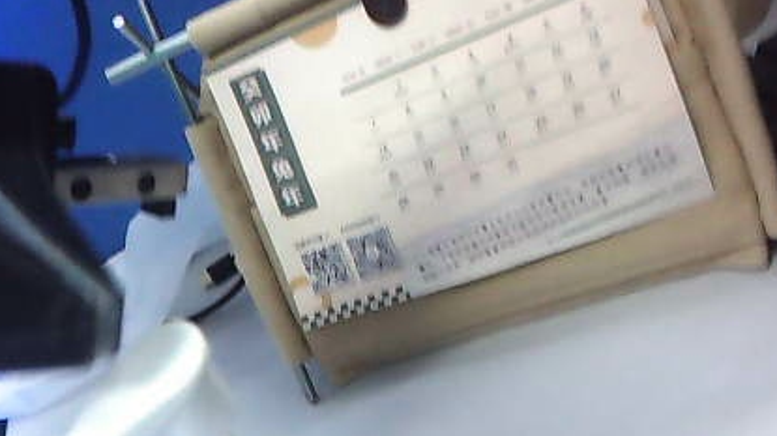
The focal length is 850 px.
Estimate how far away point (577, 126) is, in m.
0.300
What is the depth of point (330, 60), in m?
0.326
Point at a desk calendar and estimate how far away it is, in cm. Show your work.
Pixel: (487, 135)
Edge pixels: (252, 196), (662, 40)
Size in pixels = sqrt((662 - 252)^2 + (196 - 40)^2) = 439 px
Physical size: about 16.0 cm
Depth = focal length * physical size / size in pixels = 850 * 16.0 / 439 = 31.0 cm
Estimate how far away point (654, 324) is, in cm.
30.3
